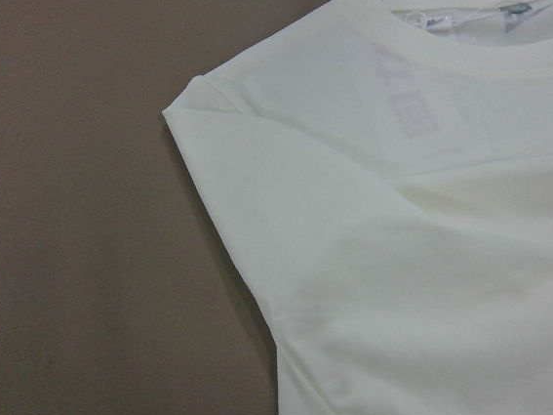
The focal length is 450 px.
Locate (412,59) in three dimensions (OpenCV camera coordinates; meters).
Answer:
(0.080, -0.088, 0.270)

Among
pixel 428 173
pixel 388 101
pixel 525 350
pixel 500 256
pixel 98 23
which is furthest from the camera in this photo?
pixel 98 23

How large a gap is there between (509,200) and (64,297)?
0.723ft

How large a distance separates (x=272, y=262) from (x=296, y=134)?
7.7 cm

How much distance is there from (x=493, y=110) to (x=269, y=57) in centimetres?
13.2

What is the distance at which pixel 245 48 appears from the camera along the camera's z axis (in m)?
0.286

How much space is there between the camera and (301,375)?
188 millimetres

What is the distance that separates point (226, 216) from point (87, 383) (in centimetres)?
9.7

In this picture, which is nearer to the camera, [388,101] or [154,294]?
[154,294]

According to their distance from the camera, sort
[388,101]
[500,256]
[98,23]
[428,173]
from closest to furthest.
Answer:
1. [500,256]
2. [428,173]
3. [388,101]
4. [98,23]

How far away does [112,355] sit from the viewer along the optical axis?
0.664 ft

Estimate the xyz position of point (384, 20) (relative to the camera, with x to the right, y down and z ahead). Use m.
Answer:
(0.067, -0.117, 0.285)

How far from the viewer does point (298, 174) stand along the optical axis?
238 millimetres

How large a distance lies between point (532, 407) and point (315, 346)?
0.290 ft

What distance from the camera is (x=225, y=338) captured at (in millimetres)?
202

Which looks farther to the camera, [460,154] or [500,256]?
[460,154]

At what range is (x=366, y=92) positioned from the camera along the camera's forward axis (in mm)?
261

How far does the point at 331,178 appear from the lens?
0.235 m

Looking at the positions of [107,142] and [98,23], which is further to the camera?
[98,23]

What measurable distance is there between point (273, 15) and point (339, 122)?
0.322 feet

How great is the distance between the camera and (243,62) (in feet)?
0.908

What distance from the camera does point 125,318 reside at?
0.210m

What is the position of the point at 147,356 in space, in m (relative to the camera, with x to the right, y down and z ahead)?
(-0.057, 0.066, 0.201)
